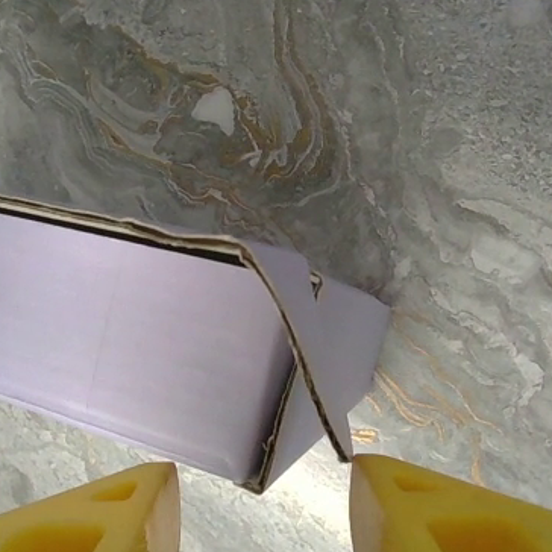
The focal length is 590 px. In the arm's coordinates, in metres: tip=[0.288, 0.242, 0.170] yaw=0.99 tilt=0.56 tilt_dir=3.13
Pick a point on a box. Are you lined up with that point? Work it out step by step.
Box: pixel (200, 349)
Where the gripper would land: (295, 454)
Error right in the picture ≈ -0.015 m
Error up in the picture ≈ 0.020 m
Picture right, in the arm's axes = (cos(yaw), sin(yaw)) = (cos(0.99), sin(0.99)) = (0.549, 0.836)
Picture up, in the arm's axes = (-sin(yaw), cos(yaw)) = (-0.836, 0.549)
Move = error right × picture right + error up × picture up = -0.015 × (0.549, 0.836) + 0.020 × (-0.836, 0.549) = (-0.025, -0.002) m
Target = tip + move = (0.288, 0.242) + (-0.025, -0.002) = (0.263, 0.240) m
Length of the move = √((-0.025)² + (-0.002)²) = 0.025 m
Lined up (within 0.02 m)? 0.025 ≥ 0.02, so no
